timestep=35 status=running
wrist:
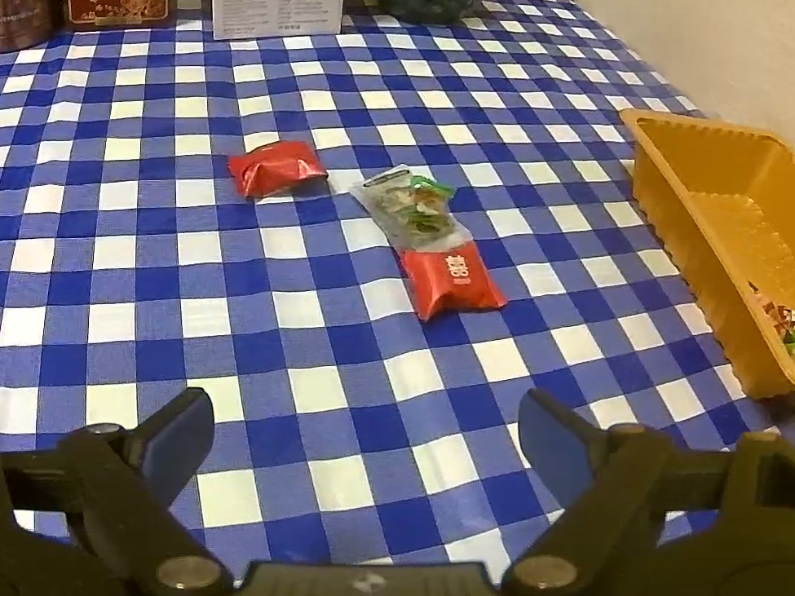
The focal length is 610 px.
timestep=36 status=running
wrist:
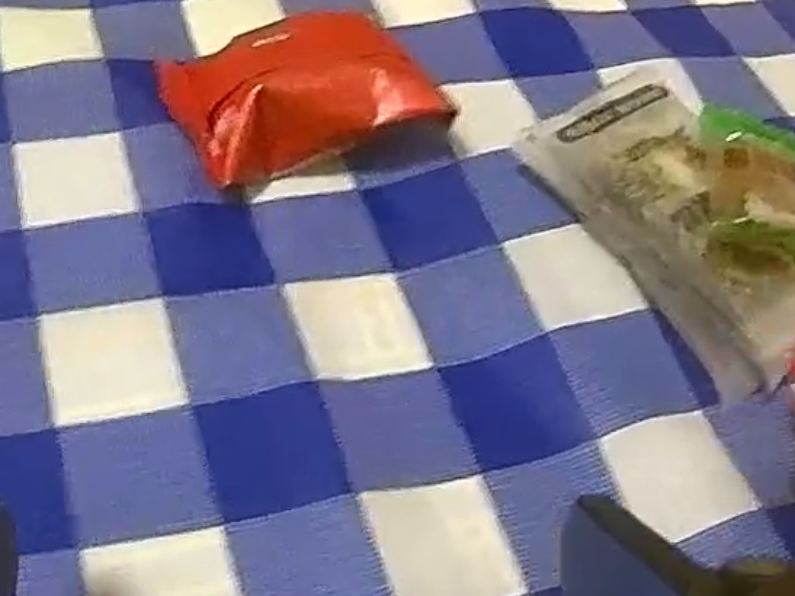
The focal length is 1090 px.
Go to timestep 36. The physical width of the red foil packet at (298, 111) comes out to 4 cm.
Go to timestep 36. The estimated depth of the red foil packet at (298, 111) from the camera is 26 cm.
